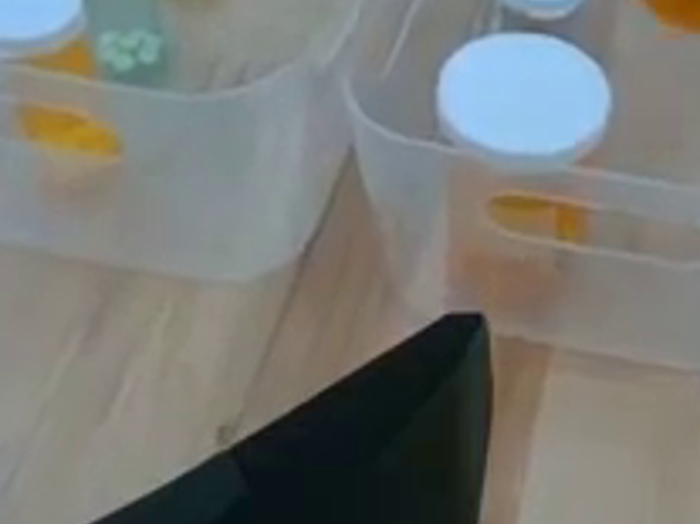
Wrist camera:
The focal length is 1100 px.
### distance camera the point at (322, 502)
~7.2 centimeters

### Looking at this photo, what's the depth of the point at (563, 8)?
~31.0 centimeters

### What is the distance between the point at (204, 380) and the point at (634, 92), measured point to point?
~17.4 centimeters

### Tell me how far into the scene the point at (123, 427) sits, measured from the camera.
~30.8 centimeters

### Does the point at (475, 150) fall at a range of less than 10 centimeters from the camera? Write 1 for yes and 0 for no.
0

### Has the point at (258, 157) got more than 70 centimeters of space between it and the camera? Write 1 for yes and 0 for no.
0

